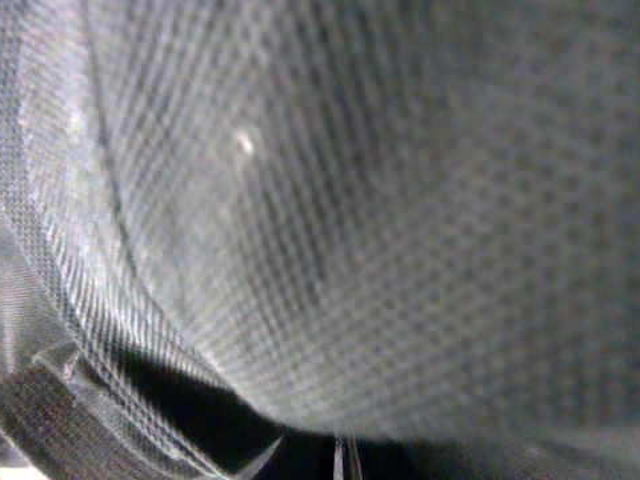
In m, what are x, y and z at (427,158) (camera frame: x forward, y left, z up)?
(0.064, -0.016, 0.012)

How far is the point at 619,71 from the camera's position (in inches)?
2.14

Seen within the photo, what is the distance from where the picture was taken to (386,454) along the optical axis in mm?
60

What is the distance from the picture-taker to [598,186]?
0.059 m

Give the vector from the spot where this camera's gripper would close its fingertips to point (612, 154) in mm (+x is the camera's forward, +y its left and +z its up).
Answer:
(-38, -36, 46)

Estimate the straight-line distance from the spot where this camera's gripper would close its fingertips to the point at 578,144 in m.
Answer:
0.068

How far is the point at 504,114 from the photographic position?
0.195 feet

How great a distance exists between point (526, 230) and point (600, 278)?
1.3 centimetres

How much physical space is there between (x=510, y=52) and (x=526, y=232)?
0.025 meters

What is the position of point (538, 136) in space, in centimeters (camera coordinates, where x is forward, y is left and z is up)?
(5.9, -3.1, 1.5)

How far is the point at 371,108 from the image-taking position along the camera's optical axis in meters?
0.063

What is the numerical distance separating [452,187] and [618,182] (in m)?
0.022

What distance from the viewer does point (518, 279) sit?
0.213 ft

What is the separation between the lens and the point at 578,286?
6.3cm

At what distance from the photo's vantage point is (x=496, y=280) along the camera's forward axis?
6.6 centimetres

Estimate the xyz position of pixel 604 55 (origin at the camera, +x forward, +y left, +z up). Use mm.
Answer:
(54, -37, 24)

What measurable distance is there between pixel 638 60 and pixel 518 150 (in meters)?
0.018

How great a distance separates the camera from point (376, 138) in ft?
0.213

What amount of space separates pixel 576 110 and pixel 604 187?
0.012 m

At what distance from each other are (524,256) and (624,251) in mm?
14
